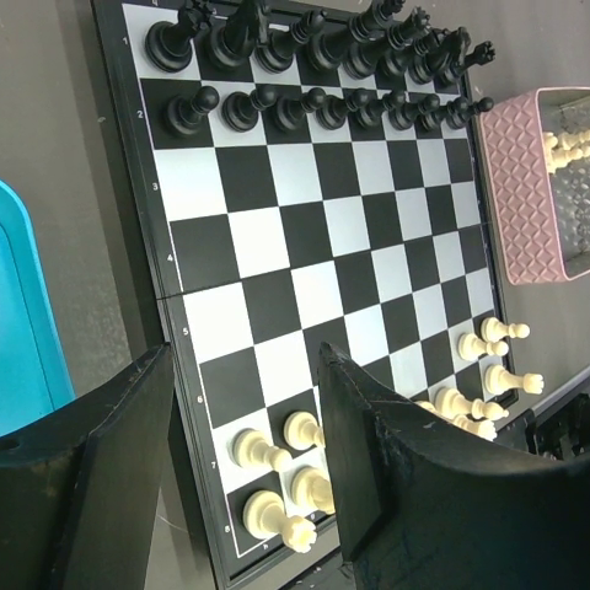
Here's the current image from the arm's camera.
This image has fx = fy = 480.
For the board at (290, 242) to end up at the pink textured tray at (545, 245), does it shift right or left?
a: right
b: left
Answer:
a
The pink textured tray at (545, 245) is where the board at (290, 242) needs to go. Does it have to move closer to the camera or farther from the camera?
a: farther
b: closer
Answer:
a
